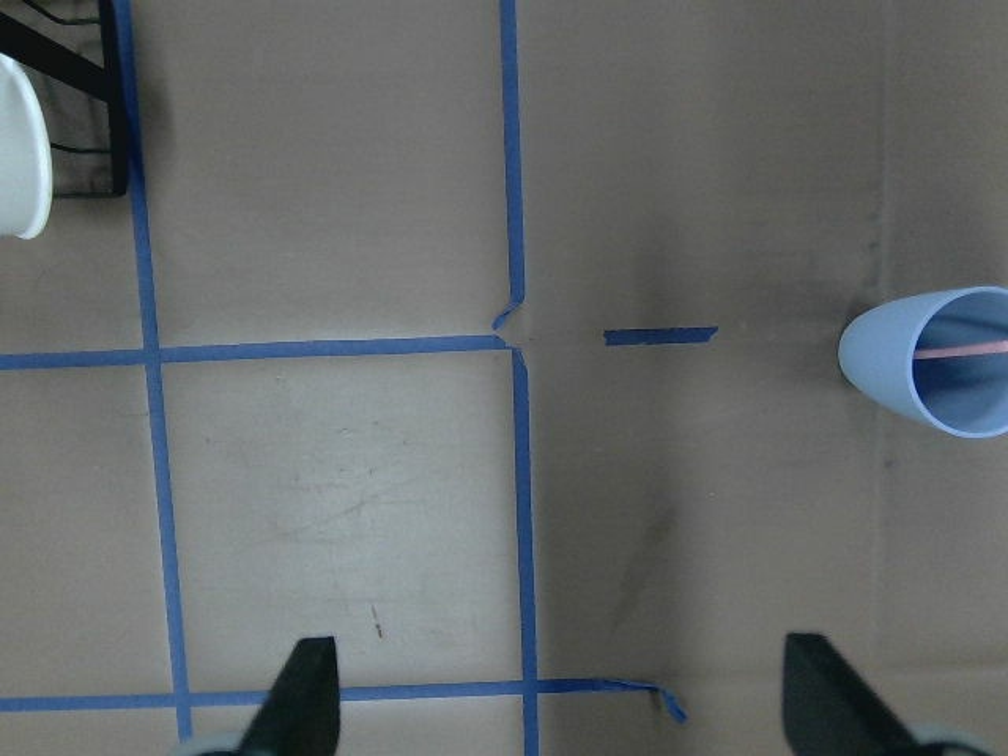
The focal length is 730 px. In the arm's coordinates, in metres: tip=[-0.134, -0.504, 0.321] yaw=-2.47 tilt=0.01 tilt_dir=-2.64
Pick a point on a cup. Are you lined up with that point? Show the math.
Cup: at (939, 363)
Going straight down, the gripper lands at: (524, 415)
Error right in the image ≈ 0.262 m
Error up in the image ≈ 0.033 m
Image right, in the arm's axes = (cos(yaw), sin(yaw)) = (cos(-2.47), sin(-2.47)) = (-0.783, -0.622)
Image up, in the arm's axes = (-sin(yaw), cos(yaw)) = (0.622, -0.783)
Move = error right * image right + error up * image up = 0.262 * (-0.783, -0.622) + 0.033 * (0.622, -0.783) = (-0.185, -0.189) m
New position = tip + move = (-0.134, -0.504) + (-0.185, -0.189) = (-0.319, -0.693) m
Distance to move = sqrt((-0.185)^2 + (-0.189)^2) = 0.264 m
Lined up (within 0.02 m)? 0.264 >= 0.02, so no
